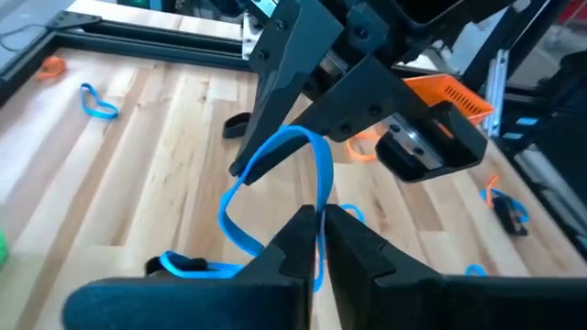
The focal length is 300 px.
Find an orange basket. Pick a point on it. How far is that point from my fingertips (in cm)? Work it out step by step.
Where the fingertips would meet: at (323, 219), depth ≈ 11.0 cm
Orange basket: at (437, 88), depth ≈ 53.9 cm
Ahead = object depth - fingertip depth = 53.9 - 11.0 = 42.9 cm
Right of the fingertips ≈ 24.8 cm
Down from the fingertips ≈ -16.3 cm
Straight-line distance = √(ahead² + right² + down²) = √(42.9² + 24.8² + (-16.3)²) = 52.2 cm
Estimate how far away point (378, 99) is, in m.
0.14
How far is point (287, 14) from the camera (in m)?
0.13
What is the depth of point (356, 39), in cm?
14.4
